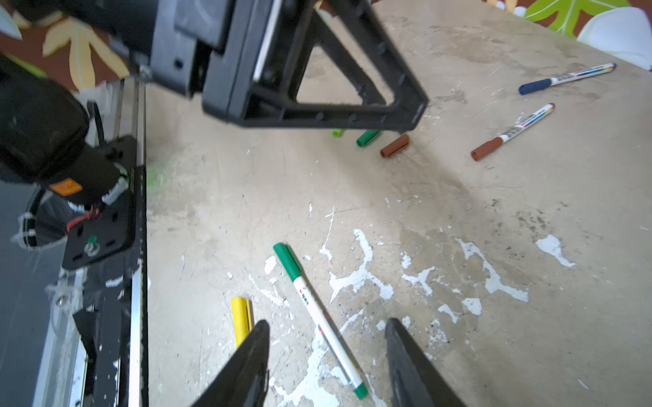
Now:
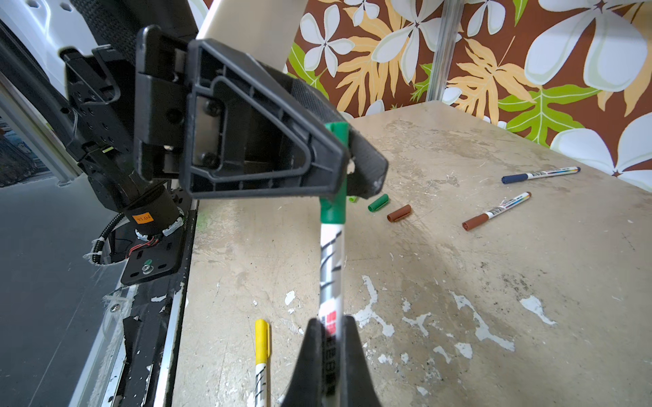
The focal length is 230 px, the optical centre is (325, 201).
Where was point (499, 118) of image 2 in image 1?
[517, 3]
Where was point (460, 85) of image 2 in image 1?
out of view
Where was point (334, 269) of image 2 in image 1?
moved
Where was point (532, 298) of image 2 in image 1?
[550, 238]
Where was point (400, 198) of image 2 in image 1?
hidden
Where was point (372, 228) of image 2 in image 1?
[363, 168]
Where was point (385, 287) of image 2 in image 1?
[381, 241]
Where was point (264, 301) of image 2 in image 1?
[240, 271]
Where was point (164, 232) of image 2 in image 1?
[104, 199]
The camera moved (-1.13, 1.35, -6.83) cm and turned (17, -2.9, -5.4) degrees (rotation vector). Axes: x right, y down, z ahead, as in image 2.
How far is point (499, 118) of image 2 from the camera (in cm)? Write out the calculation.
In image 1: (517, 3)
Lens distortion: small, but non-square pixels can throw off triangulation
Estimated depth ~ 60.0 cm
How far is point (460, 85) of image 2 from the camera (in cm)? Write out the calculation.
In image 1: out of view, so can't triangulate
Estimated depth ~ 68.5 cm
